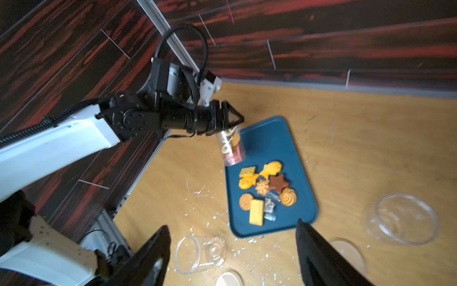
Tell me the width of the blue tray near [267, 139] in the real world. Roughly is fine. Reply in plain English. The blue tray near [267, 139] has a width of 22 centimeters.
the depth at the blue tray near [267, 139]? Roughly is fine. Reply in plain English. Relative to the camera, the blue tray near [267, 139] sits at a depth of 51 centimeters.
